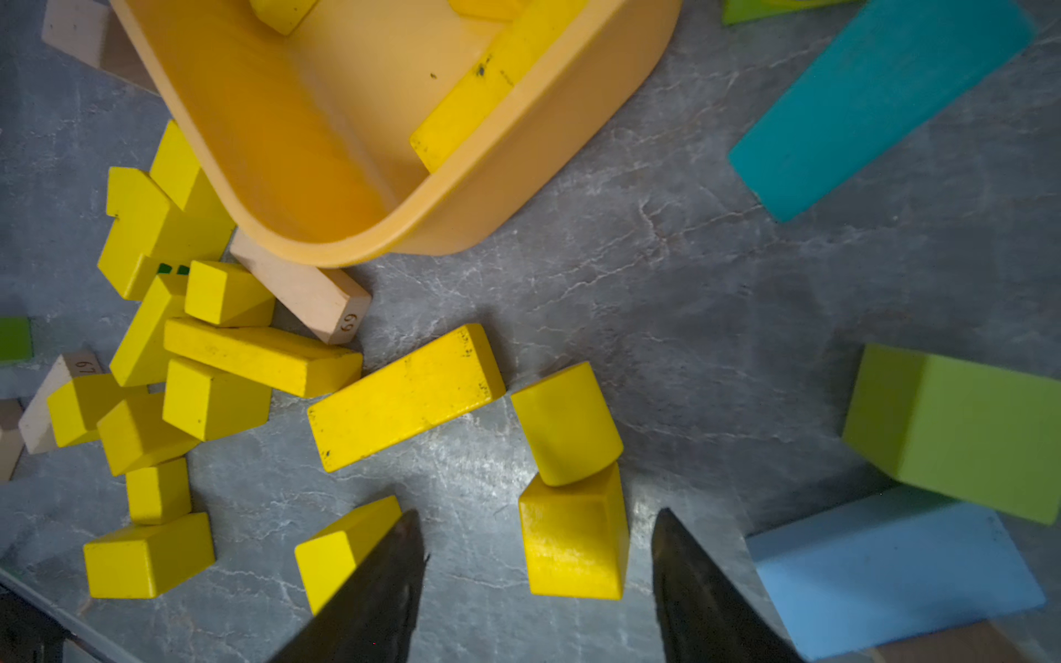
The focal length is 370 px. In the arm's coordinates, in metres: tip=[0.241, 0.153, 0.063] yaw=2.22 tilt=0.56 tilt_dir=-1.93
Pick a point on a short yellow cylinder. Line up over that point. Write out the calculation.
Short yellow cylinder: at (566, 425)
Spot straight below the gripper: (558, 496)
Error right in the image ≈ 0.002 m
Error up in the image ≈ 0.020 m
Image right, in the arm's axes = (cos(yaw), sin(yaw)) = (cos(2.22), sin(2.22)) = (-0.605, 0.797)
Image up, in the arm's axes = (-sin(yaw), cos(yaw)) = (-0.797, -0.605)
Move = error right × image right + error up × image up = 0.002 × (-0.605, 0.797) + 0.020 × (-0.797, -0.605) = (-0.017, -0.011) m
Target = tip + move = (0.241, 0.153) + (-0.017, -0.011) = (0.224, 0.142) m
Length of the move = √((-0.017)² + (-0.011)²) = 0.02025 m
Already lined up (within 0.02 m)? 0.02025 ≥ 0.02, so no
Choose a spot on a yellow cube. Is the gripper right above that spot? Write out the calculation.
Yellow cube: at (574, 540)
Spot straight below the gripper: (558, 496)
Error right in the image ≈ 0.005 m
Error up in the image ≈ -0.011 m
Image right, in the arm's axes = (cos(yaw), sin(yaw)) = (cos(2.22), sin(2.22)) = (-0.605, 0.797)
Image up, in the arm's axes = (-sin(yaw), cos(yaw)) = (-0.797, -0.605)
Move = error right × image right + error up × image up = 0.005 × (-0.605, 0.797) + (-0.011) × (-0.797, -0.605) = (0.006, 0.011) m
Target = tip + move = (0.241, 0.153) + (0.006, 0.011) = (0.247, 0.164) m
Length of the move = √(0.006² + 0.011²) = 0.013 m
Lined up (within 0.02 m)? 0.013 < 0.02, so yes
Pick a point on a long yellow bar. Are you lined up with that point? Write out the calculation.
Long yellow bar: at (405, 395)
Spot straight below the gripper: (558, 496)
Error right in the image ≈ -0.068 m
Error up in the image ≈ 0.023 m
Image right, in the arm's axes = (cos(yaw), sin(yaw)) = (cos(2.22), sin(2.22)) = (-0.605, 0.797)
Image up, in the arm's axes = (-sin(yaw), cos(yaw)) = (-0.797, -0.605)
Move = error right × image right + error up × image up = -0.068 × (-0.605, 0.797) + 0.023 × (-0.797, -0.605) = (0.023, -0.068) m
Target = tip + move = (0.241, 0.153) + (0.023, -0.068) = (0.264, 0.085) m
Length of the move = √(0.023² + (-0.068)²) = 0.072 m
Lined up (within 0.02 m)? 0.072 ≥ 0.02, so no
